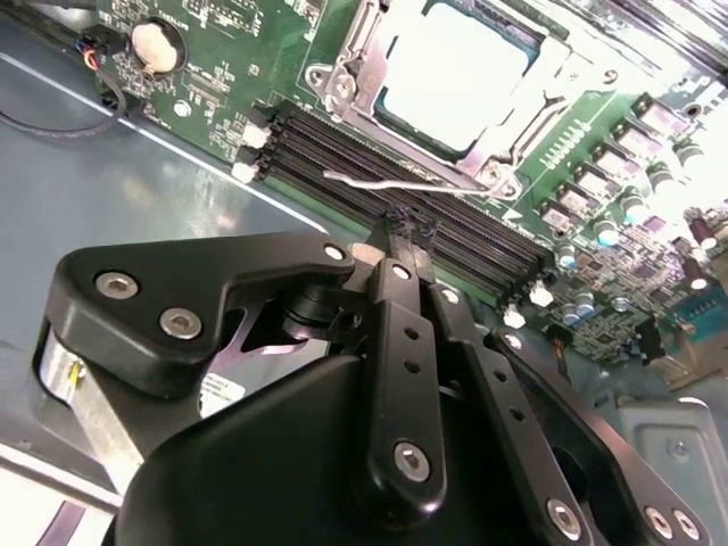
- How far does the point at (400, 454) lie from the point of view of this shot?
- Roughly 6.3cm
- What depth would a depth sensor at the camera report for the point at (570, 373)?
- Roughly 23.4cm
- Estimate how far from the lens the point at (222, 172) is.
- Roughly 22.0cm
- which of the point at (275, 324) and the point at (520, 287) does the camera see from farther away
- The point at (520, 287)
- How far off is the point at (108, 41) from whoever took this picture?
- Roughly 18.6cm
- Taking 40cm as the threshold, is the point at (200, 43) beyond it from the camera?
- Nope
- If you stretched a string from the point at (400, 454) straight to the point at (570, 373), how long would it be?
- Roughly 20.2cm
